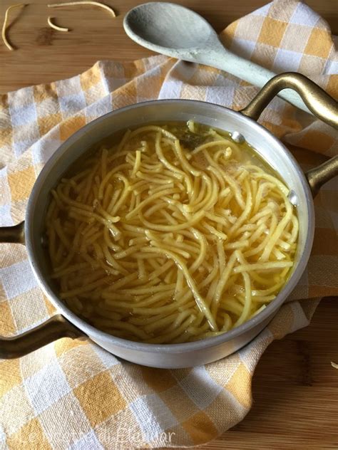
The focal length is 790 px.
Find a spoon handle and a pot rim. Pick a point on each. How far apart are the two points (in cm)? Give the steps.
Spoon handle: pixel (247, 72), depth ~ 53.3 cm
Pot rim: pixel (168, 347), depth ~ 39.7 cm
Difference in the image plane ~ 17.3 cm
Depth difference = 53.3 - 39.7 = 13.6 cm
Distance = sqrt(difference in the image plane**2 + depth difference**2) = sqrt(17.3**2 + 13.6**2) = 22.0 cm
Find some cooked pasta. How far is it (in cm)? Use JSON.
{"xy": [170, 234], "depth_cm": 46.0}
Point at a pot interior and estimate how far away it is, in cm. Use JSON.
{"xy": [169, 114], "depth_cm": 49.5}
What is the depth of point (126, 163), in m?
0.49
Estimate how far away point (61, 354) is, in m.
0.45
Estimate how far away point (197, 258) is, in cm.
45.0
